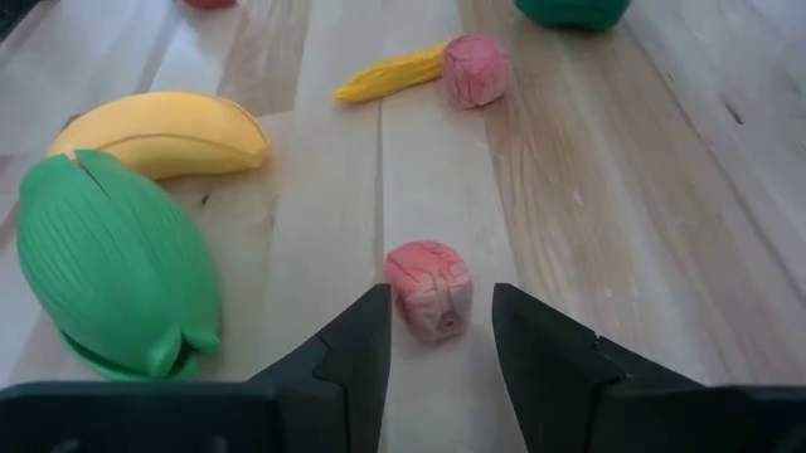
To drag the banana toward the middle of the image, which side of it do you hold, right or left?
right
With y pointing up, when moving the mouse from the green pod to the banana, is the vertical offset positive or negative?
positive
